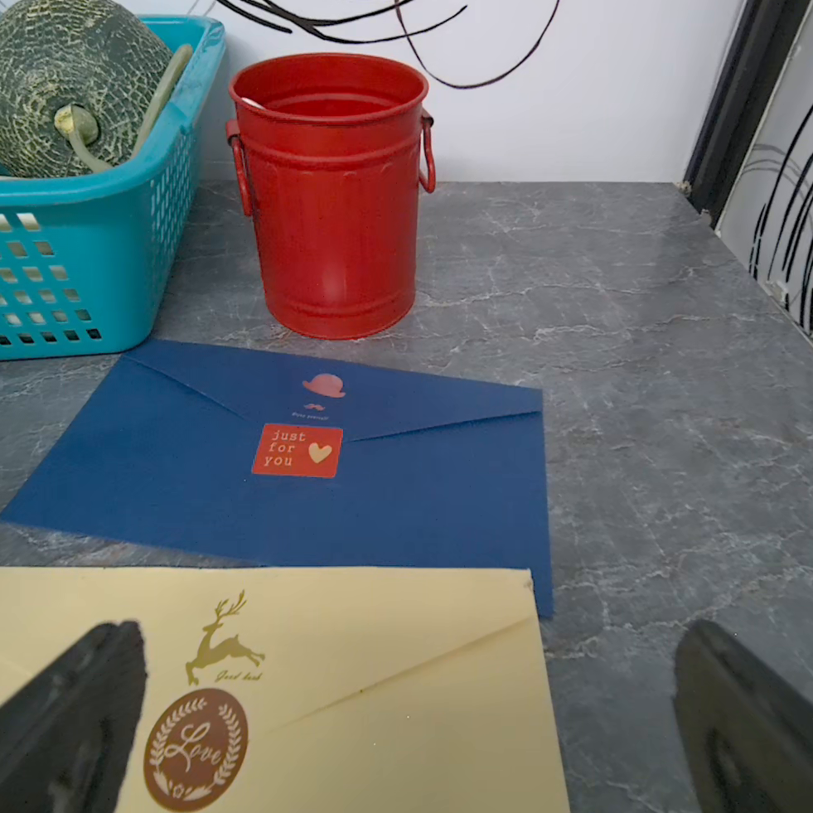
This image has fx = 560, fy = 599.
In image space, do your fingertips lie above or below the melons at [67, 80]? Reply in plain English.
The fingertips appear below the melons at [67, 80] in the picture.
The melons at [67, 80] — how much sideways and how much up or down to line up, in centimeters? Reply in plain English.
Needs 18.9 cm left and 6.7 cm up to point at the melons at [67, 80].
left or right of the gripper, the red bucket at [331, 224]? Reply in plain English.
I'm going with left.
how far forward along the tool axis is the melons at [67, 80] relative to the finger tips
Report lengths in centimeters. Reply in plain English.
Approximately 26.6 cm.
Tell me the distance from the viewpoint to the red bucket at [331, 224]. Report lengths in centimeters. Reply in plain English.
That's 26.9 cm.
